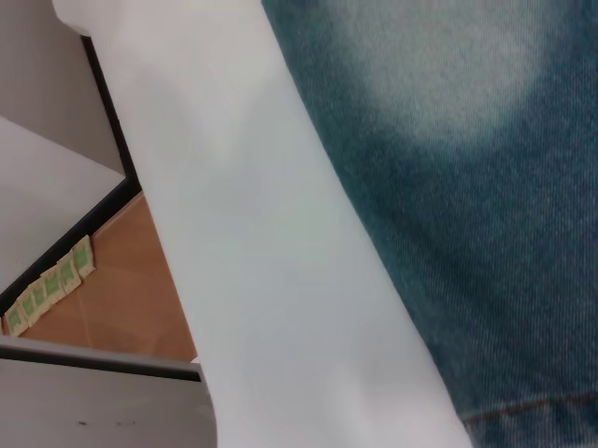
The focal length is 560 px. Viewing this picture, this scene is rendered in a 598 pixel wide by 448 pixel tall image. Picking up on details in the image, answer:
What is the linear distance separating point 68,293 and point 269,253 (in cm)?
146.1

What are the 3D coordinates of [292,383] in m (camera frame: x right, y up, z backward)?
(-0.005, -0.069, -0.246)

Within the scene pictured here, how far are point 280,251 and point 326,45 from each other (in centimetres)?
10.7

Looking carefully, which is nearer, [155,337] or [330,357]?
[330,357]

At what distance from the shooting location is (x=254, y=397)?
0.835ft

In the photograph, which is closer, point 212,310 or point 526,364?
point 526,364

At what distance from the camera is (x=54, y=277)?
1630 millimetres

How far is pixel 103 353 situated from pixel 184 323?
687mm

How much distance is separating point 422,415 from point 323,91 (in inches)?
6.12

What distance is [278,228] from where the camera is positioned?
27.6cm

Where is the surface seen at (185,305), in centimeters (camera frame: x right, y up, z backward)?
(-6.2, -4.2, -29.5)

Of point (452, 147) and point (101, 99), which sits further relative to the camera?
point (101, 99)

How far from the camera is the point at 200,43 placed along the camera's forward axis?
0.35 m

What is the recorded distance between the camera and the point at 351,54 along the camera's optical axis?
0.915 ft

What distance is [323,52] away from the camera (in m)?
0.29

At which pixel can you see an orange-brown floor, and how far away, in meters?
[112, 279], 1.495 meters

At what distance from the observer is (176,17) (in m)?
0.37

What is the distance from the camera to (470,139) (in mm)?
235
